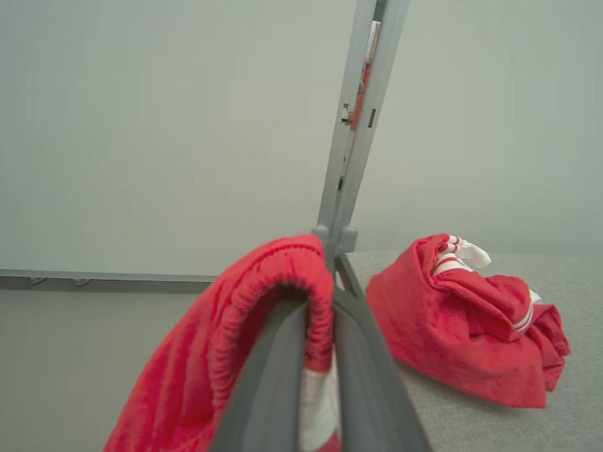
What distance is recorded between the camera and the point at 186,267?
72.5 centimetres

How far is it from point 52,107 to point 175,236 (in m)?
0.315

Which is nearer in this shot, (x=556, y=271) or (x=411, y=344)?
(x=411, y=344)

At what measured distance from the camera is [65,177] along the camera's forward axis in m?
0.583

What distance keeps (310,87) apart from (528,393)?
0.526 metres

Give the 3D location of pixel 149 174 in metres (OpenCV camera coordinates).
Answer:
(-0.294, -0.099, 0.601)

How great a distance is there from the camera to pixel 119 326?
68.2 cm

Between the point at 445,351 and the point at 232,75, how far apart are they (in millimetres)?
516

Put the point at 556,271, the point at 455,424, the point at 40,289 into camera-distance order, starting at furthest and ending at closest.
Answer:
the point at 40,289 > the point at 556,271 > the point at 455,424

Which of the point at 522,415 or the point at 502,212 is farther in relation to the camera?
the point at 502,212

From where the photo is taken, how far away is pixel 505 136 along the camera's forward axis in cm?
64.1

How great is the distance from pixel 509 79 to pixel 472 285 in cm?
54.4

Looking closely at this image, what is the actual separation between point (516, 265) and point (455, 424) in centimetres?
31.2

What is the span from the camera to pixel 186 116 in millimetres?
554

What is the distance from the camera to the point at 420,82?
0.568 m

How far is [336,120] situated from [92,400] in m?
0.681

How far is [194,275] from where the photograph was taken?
73.9 centimetres

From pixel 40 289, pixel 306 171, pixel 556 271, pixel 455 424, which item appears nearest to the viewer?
pixel 455 424

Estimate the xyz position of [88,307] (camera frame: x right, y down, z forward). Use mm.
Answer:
(-493, 190, 712)

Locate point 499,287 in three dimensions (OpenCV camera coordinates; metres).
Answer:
(0.169, 0.052, 0.256)

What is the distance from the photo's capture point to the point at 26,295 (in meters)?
0.716

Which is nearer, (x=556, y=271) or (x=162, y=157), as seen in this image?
(x=556, y=271)

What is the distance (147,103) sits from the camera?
1.756ft
